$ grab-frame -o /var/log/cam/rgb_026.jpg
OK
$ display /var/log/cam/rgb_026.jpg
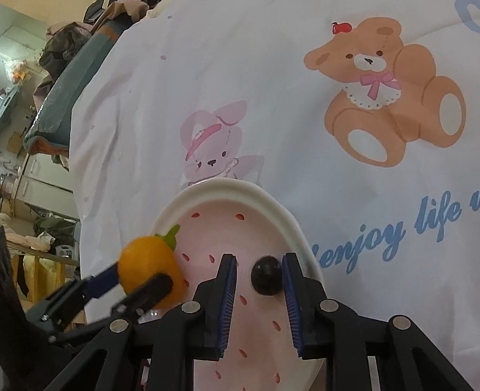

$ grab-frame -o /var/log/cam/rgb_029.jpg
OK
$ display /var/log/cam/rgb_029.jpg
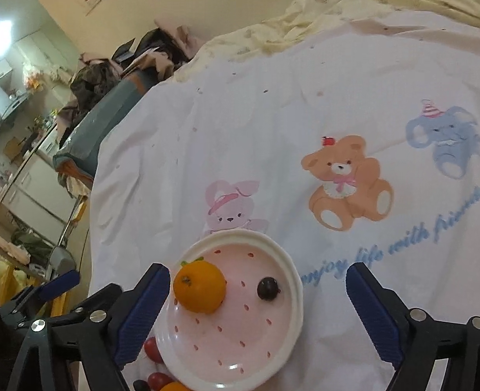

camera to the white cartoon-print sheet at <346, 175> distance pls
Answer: It's roughly 277mm from the lens.
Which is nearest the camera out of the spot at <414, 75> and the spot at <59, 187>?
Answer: It looks like the spot at <414, 75> is nearer.
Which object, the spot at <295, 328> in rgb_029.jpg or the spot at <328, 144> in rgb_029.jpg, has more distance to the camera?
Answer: The spot at <328, 144> in rgb_029.jpg is the more distant one.
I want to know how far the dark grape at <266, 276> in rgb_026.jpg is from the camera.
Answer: Roughly 147mm from the viewpoint.
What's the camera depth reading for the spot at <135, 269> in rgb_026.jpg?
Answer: I'd estimate 174mm.
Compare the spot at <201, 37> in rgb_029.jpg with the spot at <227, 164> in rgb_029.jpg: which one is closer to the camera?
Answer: The spot at <227, 164> in rgb_029.jpg is closer.
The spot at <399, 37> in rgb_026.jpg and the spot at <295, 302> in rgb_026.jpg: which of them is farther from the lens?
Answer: The spot at <399, 37> in rgb_026.jpg is farther.
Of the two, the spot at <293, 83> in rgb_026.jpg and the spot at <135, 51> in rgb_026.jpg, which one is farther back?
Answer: The spot at <135, 51> in rgb_026.jpg, I'd say.
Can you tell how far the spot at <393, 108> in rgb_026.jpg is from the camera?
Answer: Its depth is about 127mm.
